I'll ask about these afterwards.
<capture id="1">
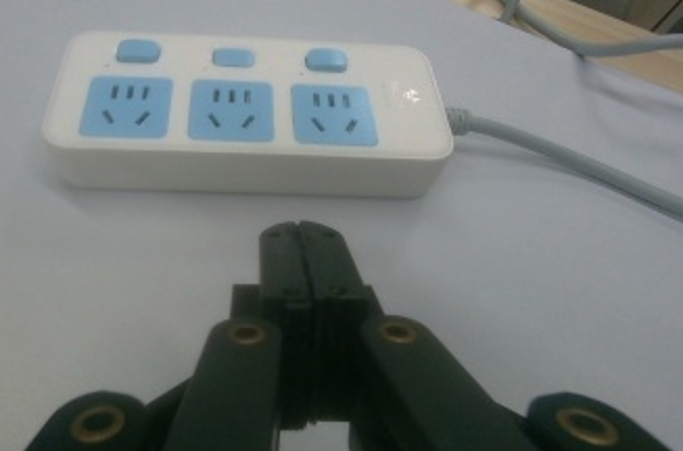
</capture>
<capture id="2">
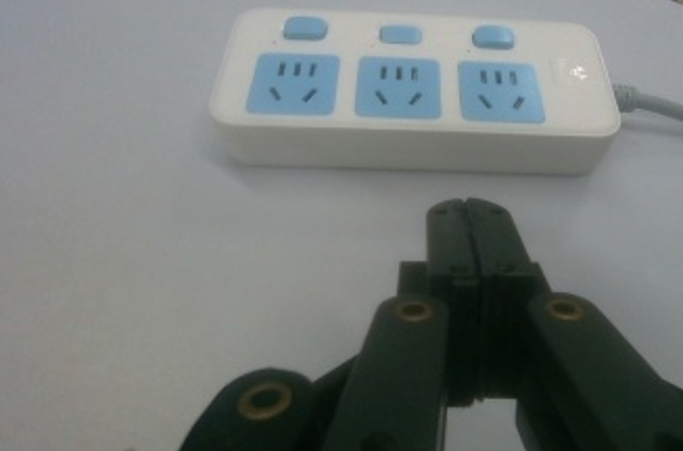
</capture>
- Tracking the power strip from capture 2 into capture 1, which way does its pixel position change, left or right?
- left
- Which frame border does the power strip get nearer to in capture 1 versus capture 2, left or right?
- left
